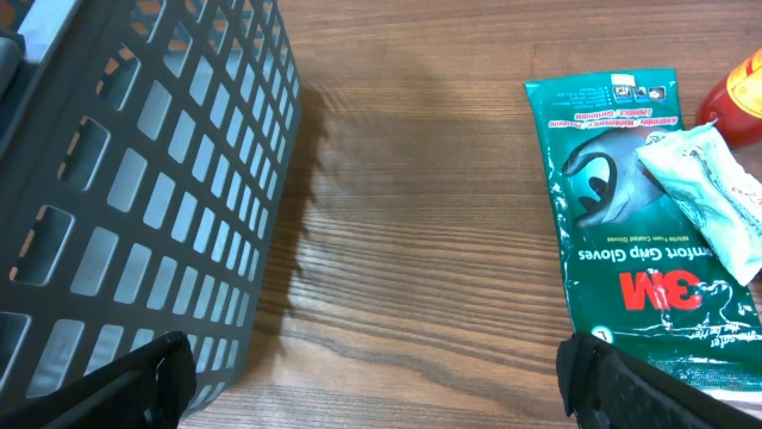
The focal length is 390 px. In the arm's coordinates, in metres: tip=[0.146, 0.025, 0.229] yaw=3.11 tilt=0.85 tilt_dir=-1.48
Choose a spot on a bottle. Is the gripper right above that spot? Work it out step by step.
Bottle: at (731, 106)
Spot straight below the gripper: (421, 366)
Error right in the image ≈ 0.263 m
Error up in the image ≈ 0.199 m
Image right, in the arm's axes = (cos(yaw), sin(yaw)) = (cos(3.11), sin(3.11)) = (-1.000, 0.032)
Image up, in the arm's axes = (-sin(yaw), cos(yaw)) = (-0.032, -1.000)
Move = error right · image right + error up · image up = 0.263 · (-1.000, 0.032) + 0.199 · (-0.032, -1.000) = (-0.269, -0.191) m
Target = tip + move = (0.146, 0.025) + (-0.269, -0.191) = (-0.123, -0.166) m
Length of the move = √((-0.269)² + (-0.191)²) = 0.330 m
Lined up (within 0.02 m)? 0.330 ≥ 0.02, so no
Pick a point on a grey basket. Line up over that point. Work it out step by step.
Grey basket: at (149, 118)
Spot straight below the gripper: (421, 366)
Error right in the image ≈ -0.113 m
Error up in the image ≈ 0.102 m
Image right, in the arm's axes = (cos(yaw), sin(yaw)) = (cos(3.11), sin(3.11)) = (-1.000, 0.032)
Image up, in the arm's axes = (-sin(yaw), cos(yaw)) = (-0.032, -1.000)
Move = error right · image right + error up · image up = -0.113 · (-1.000, 0.032) + 0.102 · (-0.032, -1.000) = (0.110, -0.106) m
Target = tip + move = (0.146, 0.025) + (0.110, -0.106) = (0.256, -0.081) m
Length of the move = √(0.110² + (-0.106)²) = 0.153 m
Lined up to begin with (within 0.02 m)? 0.153 ≥ 0.02, so no
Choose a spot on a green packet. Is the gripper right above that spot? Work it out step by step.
Green packet: at (657, 299)
Spot straight below the gripper: (421, 366)
Error right in the image ≈ 0.187 m
Error up in the image ≈ 0.049 m
Image right, in the arm's axes = (cos(yaw), sin(yaw)) = (cos(3.11), sin(3.11)) = (-1.000, 0.032)
Image up, in the arm's axes = (-sin(yaw), cos(yaw)) = (-0.032, -1.000)
Move = error right · image right + error up · image up = 0.187 · (-1.000, 0.032) + 0.049 · (-0.032, -1.000) = (-0.189, -0.043) m
Target = tip + move = (0.146, 0.025) + (-0.189, -0.043) = (-0.043, -0.018) m
Length of the move = √((-0.189)² + (-0.043)²) = 0.194 m
Lined up (within 0.02 m)? 0.194 ≥ 0.02, so no
